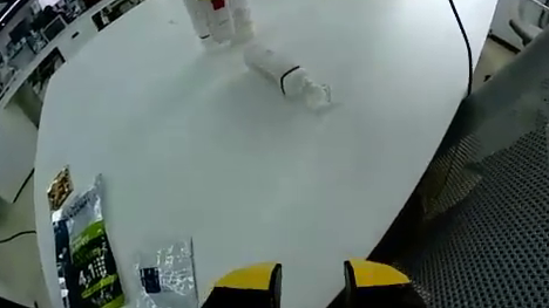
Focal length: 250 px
- the white bottle at x=280, y=70 grip opening (cm): 3.0
- camera range to the white bottle at x=280, y=70 (cm): 24.8
